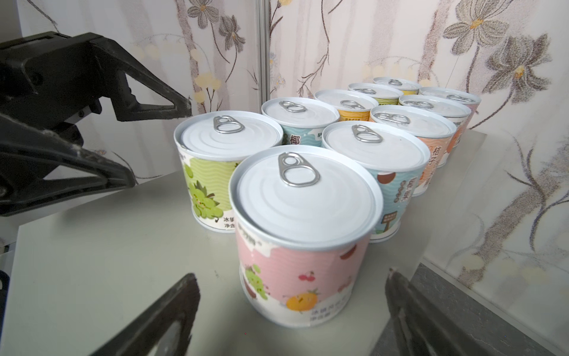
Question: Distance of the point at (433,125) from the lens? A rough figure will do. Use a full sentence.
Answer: The camera sees the point at (433,125) at a depth of 185 millimetres.

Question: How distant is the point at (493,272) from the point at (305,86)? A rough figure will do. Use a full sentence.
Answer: As the crow flies, the point at (305,86) to the point at (493,272) is 698 millimetres.

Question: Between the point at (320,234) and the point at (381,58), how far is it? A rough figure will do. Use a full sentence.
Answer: distance from the point at (381,58) to the point at (320,234) is roughly 561 millimetres

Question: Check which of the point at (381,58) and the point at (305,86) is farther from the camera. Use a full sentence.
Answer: Measured from the camera, the farther of the point at (381,58) and the point at (305,86) is the point at (305,86).

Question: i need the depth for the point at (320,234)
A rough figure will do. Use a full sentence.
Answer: The point at (320,234) lies at roughly 78 millimetres from the camera.

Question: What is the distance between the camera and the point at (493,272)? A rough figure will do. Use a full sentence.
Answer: In camera coordinates, the point at (493,272) has a depth of 471 millimetres.

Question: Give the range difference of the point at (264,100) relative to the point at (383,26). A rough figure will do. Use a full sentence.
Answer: The camera's distance to the point at (264,100) is greater than its distance to the point at (383,26) by 366 millimetres.

